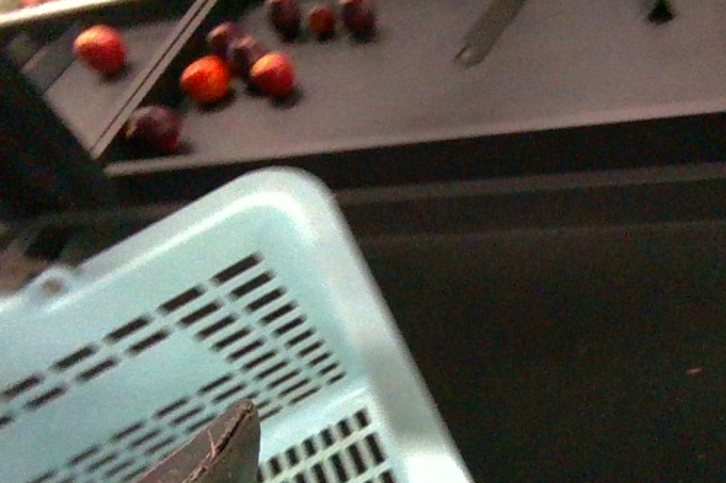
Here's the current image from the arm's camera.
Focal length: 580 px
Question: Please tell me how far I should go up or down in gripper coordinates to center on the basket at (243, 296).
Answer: Down: 0.078 meters

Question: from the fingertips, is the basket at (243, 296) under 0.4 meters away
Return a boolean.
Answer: True

